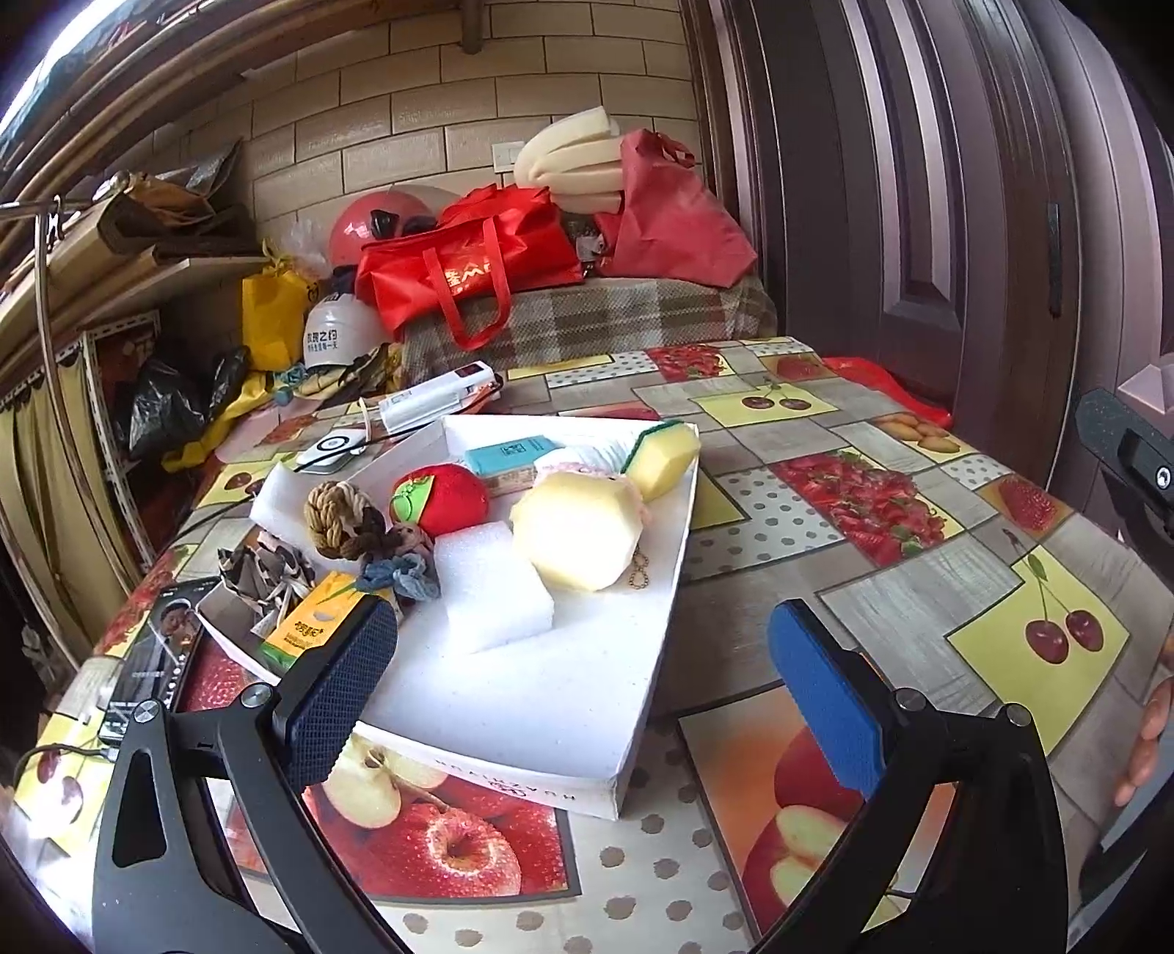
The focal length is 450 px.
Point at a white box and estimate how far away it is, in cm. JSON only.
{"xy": [540, 717], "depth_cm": 17.8}
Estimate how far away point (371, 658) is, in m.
0.091
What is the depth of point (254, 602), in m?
0.208
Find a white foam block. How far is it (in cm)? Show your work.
Pixel: (495, 597)
Edge pixels: (442, 598), (537, 572)
Size in pixels = sqrt((537 - 442)^2 + (598 - 572)^2) = 98 px
Actual size ≈ 5.2 cm
Distance = focal length * actual size / size in pixels = 450 * 5.2 / 98 = 23.9 cm
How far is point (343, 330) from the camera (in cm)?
80.1
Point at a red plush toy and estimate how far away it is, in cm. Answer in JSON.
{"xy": [442, 498], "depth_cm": 27.5}
